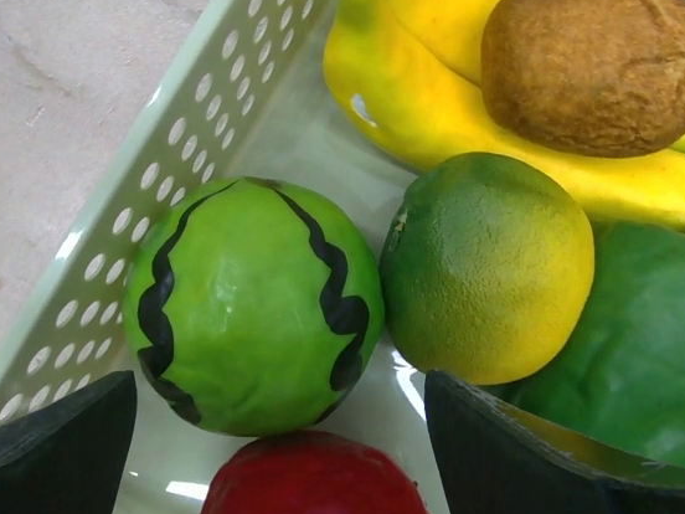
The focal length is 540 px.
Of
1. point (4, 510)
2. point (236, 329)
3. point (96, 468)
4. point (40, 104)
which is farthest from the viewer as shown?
point (40, 104)

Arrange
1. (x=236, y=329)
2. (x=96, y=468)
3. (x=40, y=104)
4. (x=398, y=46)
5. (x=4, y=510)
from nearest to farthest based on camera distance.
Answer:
1. (x=4, y=510)
2. (x=96, y=468)
3. (x=236, y=329)
4. (x=398, y=46)
5. (x=40, y=104)

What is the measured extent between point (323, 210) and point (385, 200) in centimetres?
7.0

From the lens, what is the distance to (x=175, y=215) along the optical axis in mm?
152

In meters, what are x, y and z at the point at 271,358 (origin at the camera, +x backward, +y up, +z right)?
(-0.138, -0.026, -0.019)

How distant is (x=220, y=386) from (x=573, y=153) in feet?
0.45

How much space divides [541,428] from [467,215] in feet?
0.22

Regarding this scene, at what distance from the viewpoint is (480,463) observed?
109 millimetres

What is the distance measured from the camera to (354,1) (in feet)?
0.50

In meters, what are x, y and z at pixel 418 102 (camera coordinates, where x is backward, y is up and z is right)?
(-0.183, 0.052, 0.025)

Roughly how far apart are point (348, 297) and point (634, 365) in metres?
0.08

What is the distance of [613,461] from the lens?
0.274 feet

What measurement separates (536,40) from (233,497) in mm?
158

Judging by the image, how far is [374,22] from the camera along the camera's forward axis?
0.16m

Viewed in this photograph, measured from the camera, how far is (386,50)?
170 mm

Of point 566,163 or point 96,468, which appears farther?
point 566,163

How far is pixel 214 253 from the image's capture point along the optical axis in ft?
0.46

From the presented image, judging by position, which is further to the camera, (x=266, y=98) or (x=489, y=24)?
(x=266, y=98)

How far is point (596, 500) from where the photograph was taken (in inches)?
2.79

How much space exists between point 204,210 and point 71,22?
13.7 cm

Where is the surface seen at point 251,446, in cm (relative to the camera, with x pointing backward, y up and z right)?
(-17.0, -6.0, -2.9)

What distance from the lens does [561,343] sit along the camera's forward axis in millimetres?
161
